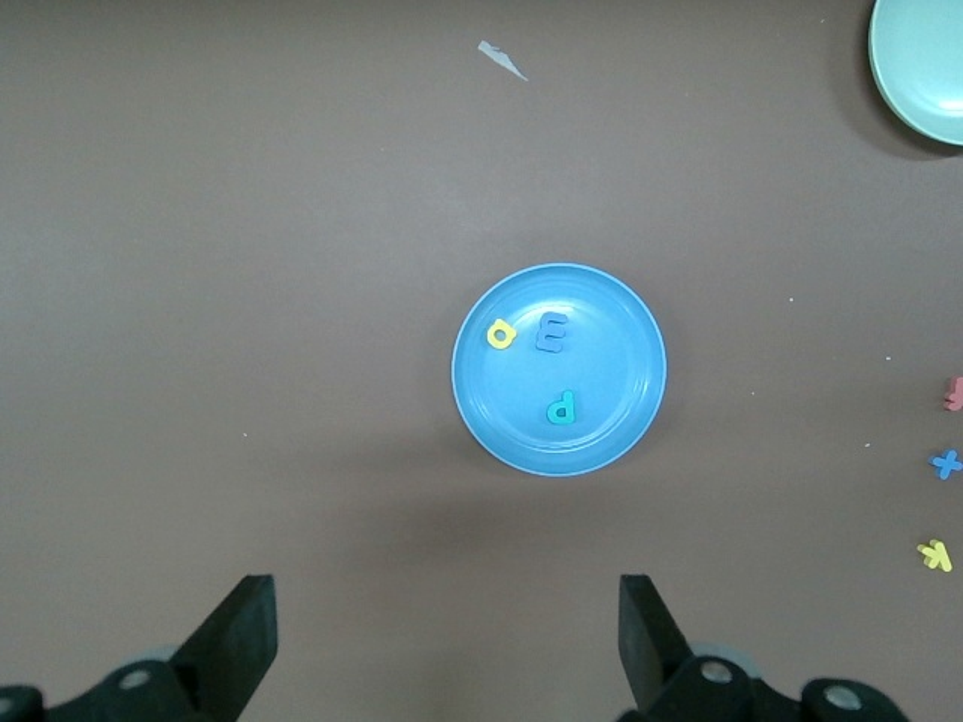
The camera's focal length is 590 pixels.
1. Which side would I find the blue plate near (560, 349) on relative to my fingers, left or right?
right
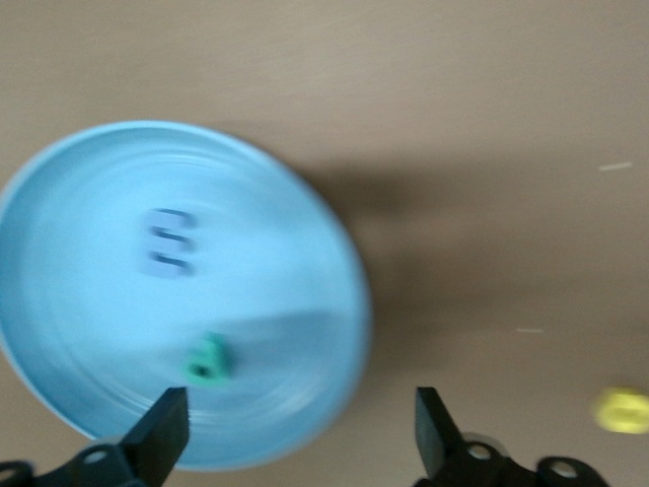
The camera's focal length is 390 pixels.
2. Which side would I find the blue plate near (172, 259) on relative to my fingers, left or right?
left
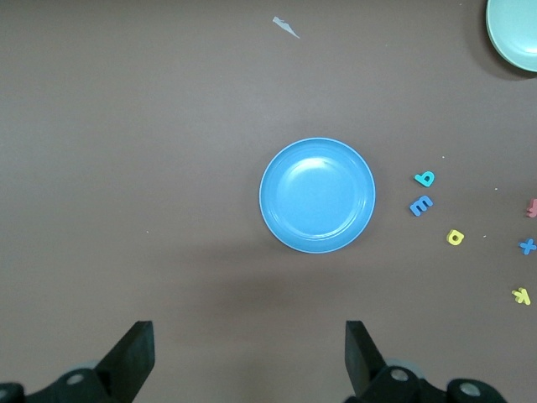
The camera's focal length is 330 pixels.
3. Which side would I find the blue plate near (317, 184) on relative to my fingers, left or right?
right
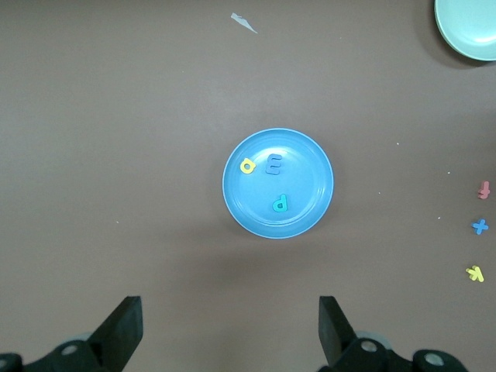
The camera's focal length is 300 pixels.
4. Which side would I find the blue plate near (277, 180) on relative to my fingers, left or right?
right
